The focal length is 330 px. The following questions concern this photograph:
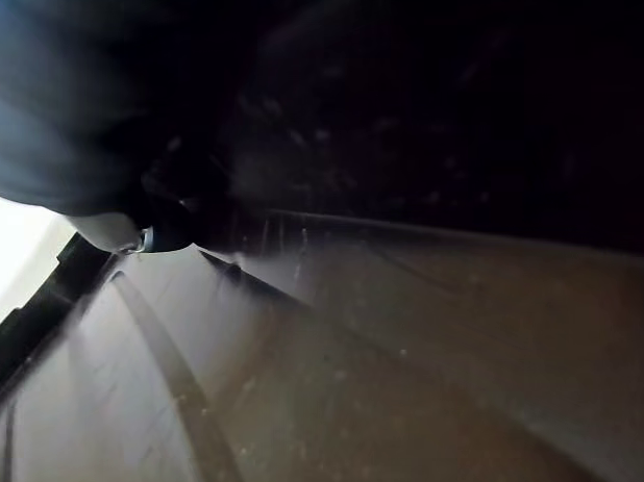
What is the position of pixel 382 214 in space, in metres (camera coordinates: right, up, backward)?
(0.012, 0.005, -0.067)

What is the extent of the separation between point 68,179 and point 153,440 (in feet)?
0.206

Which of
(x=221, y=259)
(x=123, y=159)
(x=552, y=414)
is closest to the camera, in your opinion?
(x=552, y=414)

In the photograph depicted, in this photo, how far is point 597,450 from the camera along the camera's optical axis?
0.117 feet

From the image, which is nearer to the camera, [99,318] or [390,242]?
[390,242]

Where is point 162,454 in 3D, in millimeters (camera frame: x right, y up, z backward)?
(-37, -50, -73)

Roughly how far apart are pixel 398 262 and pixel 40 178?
6.8cm

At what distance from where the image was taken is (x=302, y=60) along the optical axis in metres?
0.053

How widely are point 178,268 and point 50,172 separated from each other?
5.6cm

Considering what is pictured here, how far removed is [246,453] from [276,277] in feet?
0.124

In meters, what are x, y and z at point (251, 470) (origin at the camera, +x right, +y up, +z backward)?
(-0.013, -0.042, -0.058)

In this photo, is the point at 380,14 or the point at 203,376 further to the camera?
the point at 203,376

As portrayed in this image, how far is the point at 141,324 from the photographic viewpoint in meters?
0.106

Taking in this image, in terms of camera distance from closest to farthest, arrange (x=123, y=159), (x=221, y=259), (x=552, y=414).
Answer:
(x=552, y=414) < (x=123, y=159) < (x=221, y=259)

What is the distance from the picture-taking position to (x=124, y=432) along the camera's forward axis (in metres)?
0.084

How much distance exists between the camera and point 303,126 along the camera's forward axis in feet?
0.201

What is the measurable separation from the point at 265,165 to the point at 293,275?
0.085ft

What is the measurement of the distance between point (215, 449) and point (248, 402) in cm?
1.2

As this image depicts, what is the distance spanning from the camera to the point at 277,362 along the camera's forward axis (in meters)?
0.068

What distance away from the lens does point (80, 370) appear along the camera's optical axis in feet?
0.373

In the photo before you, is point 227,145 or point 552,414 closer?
point 552,414

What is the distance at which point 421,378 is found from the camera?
5.0cm

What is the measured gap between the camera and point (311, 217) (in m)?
0.078
